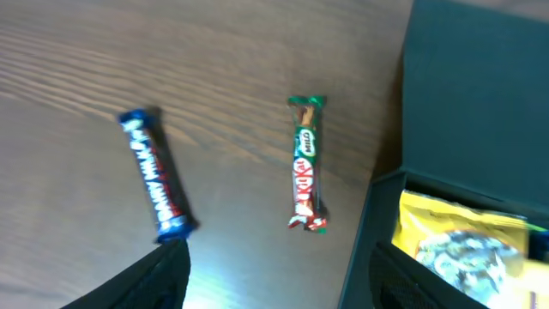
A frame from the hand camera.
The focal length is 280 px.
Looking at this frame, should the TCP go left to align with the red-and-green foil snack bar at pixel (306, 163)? No
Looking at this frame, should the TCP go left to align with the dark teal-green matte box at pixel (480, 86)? No
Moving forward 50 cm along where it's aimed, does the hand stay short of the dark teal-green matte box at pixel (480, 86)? No
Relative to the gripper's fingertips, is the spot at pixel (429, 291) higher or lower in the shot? Lower
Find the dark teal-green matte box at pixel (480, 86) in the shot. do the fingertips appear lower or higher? Lower
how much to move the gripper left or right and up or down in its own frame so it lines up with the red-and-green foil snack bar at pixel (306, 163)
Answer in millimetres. Right: 29 mm, down: 53 mm
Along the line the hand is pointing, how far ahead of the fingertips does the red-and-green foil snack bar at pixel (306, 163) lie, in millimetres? 167 mm
